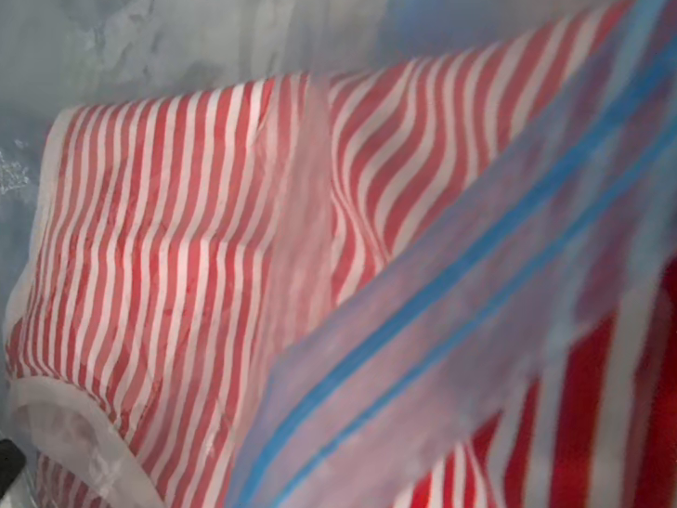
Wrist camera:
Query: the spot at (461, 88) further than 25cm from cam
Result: no
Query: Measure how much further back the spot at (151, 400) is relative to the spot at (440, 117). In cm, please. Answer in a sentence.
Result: My estimate is 5.7cm.
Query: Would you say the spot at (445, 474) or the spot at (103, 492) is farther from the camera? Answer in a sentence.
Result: The spot at (103, 492) lies farther out.
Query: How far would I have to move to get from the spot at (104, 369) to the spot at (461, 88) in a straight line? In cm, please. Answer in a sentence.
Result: My estimate is 15.8cm.
